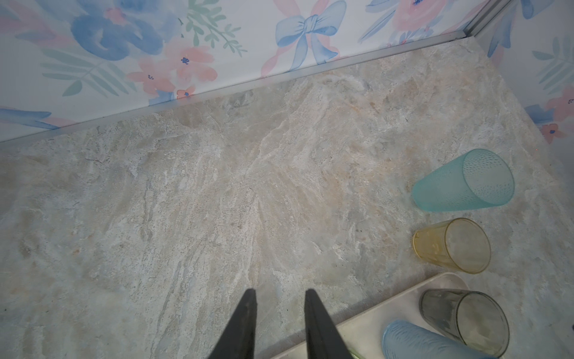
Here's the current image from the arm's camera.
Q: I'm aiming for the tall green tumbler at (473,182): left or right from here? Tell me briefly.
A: Hmm, right.
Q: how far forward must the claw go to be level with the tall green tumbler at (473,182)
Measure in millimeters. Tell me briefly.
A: Approx. 194 mm.
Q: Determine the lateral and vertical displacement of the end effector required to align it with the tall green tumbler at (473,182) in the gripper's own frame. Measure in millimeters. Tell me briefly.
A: You'd move 272 mm to the right and 41 mm down.
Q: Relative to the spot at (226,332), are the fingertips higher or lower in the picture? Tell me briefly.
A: In the picture, the fingertips appear higher than the spot at (226,332).
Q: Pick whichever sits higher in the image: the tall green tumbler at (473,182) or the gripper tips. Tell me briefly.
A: The tall green tumbler at (473,182) is higher in the image.
